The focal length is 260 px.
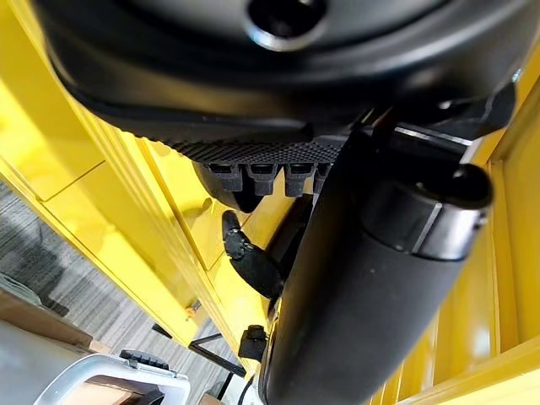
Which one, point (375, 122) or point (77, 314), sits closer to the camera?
point (375, 122)

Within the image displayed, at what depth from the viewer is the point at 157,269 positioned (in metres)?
0.771

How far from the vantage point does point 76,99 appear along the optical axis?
60 mm

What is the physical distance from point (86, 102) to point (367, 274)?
7.8cm

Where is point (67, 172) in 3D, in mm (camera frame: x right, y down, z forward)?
(-421, -81, 506)

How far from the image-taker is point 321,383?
9.9 centimetres

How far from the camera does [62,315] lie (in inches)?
28.38

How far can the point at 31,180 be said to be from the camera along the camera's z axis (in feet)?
1.530

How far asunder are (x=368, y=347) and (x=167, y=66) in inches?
3.47

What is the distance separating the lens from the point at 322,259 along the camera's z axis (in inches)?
2.82

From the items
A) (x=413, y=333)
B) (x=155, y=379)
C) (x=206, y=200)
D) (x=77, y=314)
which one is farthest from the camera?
(x=77, y=314)

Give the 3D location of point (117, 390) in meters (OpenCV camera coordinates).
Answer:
(-0.320, 0.349, 0.505)

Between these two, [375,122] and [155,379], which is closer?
[375,122]

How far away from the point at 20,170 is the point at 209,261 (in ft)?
1.425

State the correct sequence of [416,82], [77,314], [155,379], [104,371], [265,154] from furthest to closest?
1. [77,314]
2. [155,379]
3. [104,371]
4. [265,154]
5. [416,82]

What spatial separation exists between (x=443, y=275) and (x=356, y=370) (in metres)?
0.046

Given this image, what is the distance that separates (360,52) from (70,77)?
2.33 inches

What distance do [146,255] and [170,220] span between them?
1.938 ft

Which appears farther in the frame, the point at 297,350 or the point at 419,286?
the point at 297,350

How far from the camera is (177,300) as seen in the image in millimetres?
881

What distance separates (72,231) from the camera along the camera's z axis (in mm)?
553

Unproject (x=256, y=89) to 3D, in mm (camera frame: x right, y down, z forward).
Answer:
(-5, -25, 51)

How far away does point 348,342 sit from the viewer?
0.257ft
